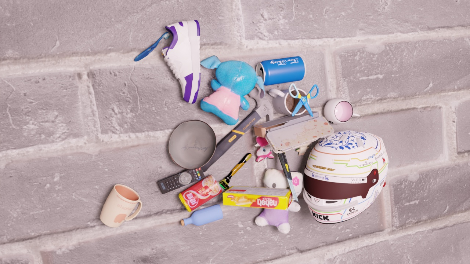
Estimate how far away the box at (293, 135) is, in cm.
104.8
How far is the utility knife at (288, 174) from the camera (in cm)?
106.4
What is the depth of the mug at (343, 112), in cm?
115.1
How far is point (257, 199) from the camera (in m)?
1.015
